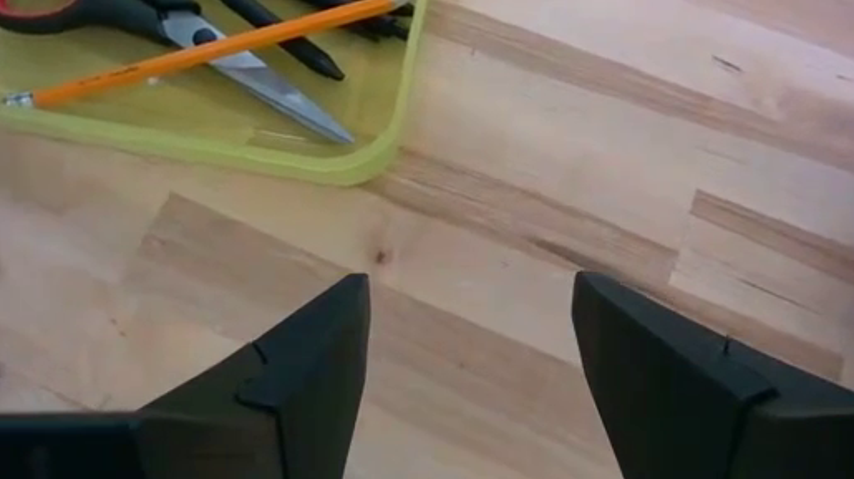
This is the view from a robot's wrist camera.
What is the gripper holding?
Nothing
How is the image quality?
Slightly soft, but well lit
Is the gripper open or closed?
Open
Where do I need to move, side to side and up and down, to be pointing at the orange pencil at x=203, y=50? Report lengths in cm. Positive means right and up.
(-10.8, +4.0)
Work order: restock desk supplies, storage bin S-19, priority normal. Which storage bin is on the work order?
S-19
